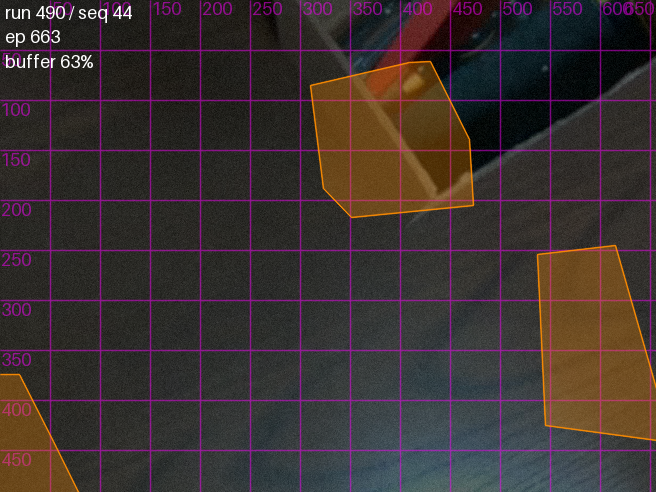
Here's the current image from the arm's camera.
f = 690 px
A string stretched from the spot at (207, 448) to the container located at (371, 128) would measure 21 centimeters.
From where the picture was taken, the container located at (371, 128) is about 33 centimeters away.
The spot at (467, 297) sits 41 centimeters from the camera.
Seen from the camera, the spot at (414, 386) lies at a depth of 40 centimeters.
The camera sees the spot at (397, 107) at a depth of 41 centimeters.
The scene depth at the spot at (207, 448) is 40 centimeters.
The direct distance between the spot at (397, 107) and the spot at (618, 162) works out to 14 centimeters.
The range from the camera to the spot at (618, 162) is 42 centimeters.
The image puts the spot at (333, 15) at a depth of 42 centimeters.
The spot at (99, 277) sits 41 centimeters from the camera.
